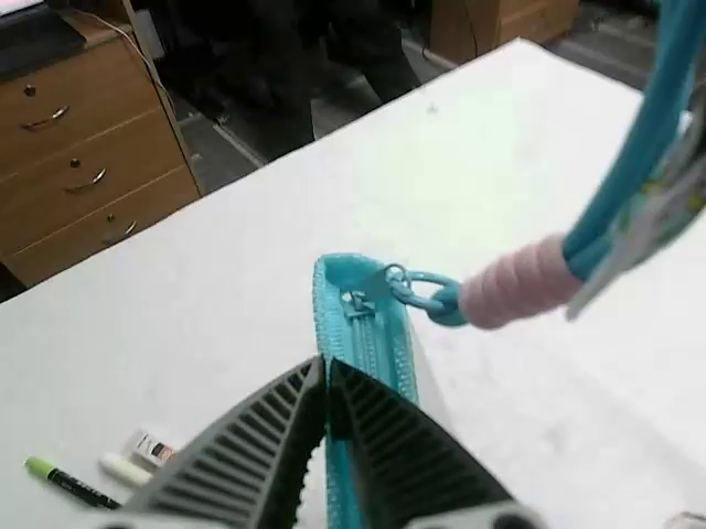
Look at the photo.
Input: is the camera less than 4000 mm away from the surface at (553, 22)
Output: Yep.
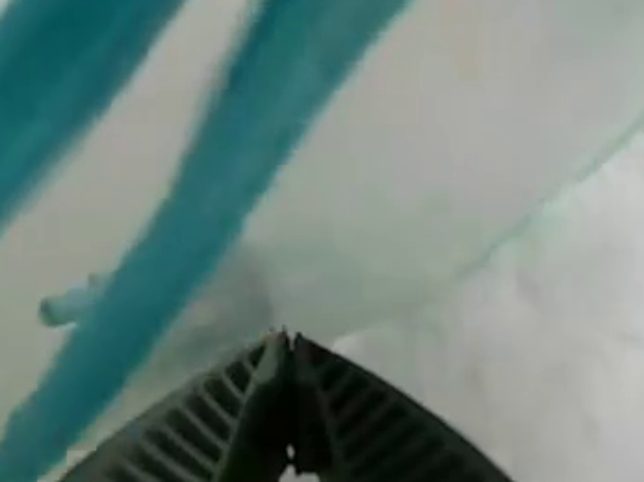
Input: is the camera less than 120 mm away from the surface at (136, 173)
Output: Nope.
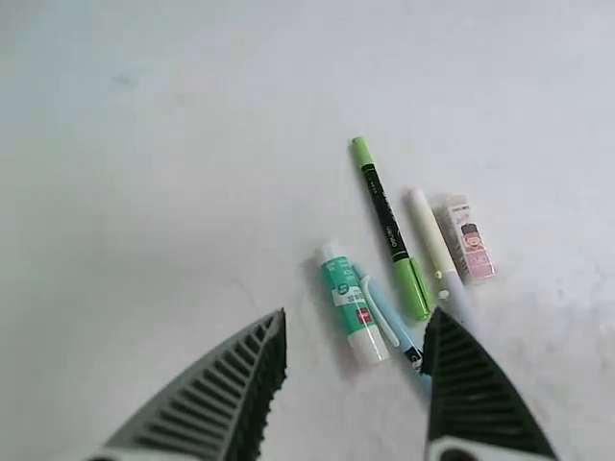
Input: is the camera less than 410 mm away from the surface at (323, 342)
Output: Yep.
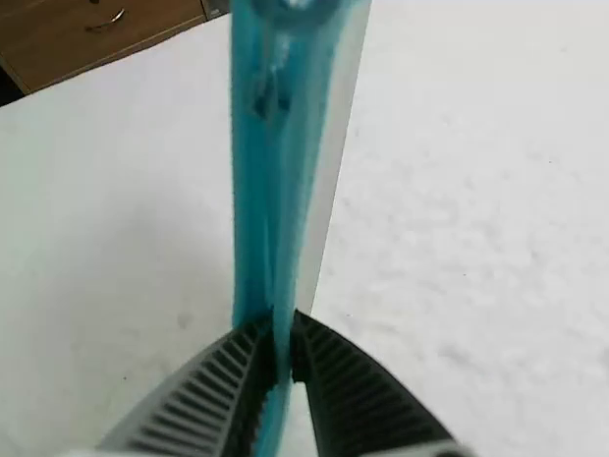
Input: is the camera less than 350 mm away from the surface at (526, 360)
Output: Yep.
